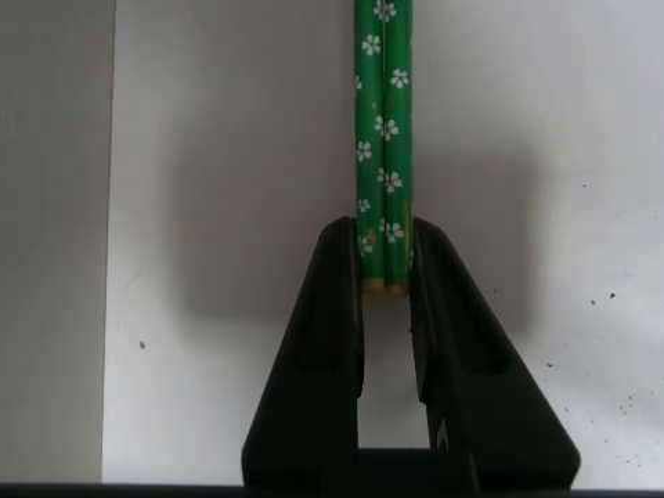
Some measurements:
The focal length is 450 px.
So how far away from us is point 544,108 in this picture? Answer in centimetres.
Estimated at 14 centimetres.
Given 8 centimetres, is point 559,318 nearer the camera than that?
nope
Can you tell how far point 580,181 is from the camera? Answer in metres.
0.14 metres, roughly.
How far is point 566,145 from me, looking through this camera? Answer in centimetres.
Roughly 14 centimetres.
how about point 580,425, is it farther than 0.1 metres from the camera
yep
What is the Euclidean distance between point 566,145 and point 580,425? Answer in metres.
0.10 metres or so.
